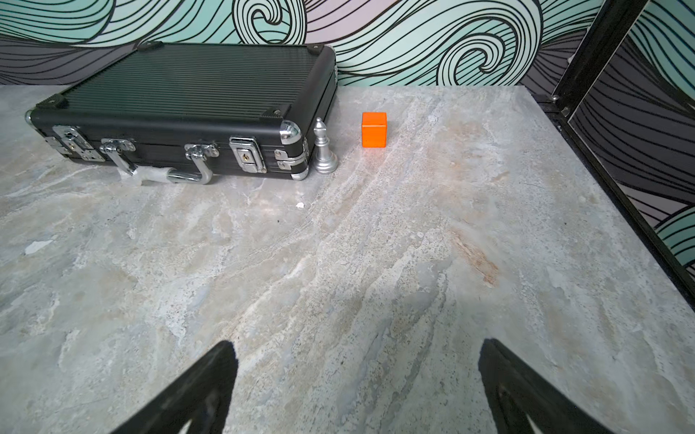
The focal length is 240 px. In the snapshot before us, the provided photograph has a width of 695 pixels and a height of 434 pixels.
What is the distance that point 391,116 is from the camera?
35.1 centimetres

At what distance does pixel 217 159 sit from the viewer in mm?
250

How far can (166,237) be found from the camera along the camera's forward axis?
0.762 ft

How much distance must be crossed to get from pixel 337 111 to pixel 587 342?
13.81 inches

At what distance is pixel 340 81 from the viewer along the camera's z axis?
0.41m

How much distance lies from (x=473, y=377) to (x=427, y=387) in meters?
0.03

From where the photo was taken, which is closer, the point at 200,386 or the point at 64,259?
the point at 200,386

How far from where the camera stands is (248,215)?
24.6 cm

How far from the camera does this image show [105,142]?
10.09 inches

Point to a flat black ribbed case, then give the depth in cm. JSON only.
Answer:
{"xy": [187, 87], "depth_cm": 28.3}

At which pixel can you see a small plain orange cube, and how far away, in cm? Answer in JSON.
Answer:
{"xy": [374, 130], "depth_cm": 29.1}

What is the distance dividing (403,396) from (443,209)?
0.517 feet

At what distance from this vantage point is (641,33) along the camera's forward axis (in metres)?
0.28

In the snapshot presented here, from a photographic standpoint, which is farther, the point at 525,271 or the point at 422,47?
the point at 422,47

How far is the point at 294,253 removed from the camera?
21.9 centimetres

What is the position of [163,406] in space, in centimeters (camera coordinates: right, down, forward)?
(-5.2, 4.9, 6.7)

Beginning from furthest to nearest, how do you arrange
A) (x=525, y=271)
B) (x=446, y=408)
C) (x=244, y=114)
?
(x=244, y=114) → (x=525, y=271) → (x=446, y=408)

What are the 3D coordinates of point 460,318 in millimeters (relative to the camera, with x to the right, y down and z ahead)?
(80, 74, 185)

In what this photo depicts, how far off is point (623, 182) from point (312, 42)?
0.44 metres
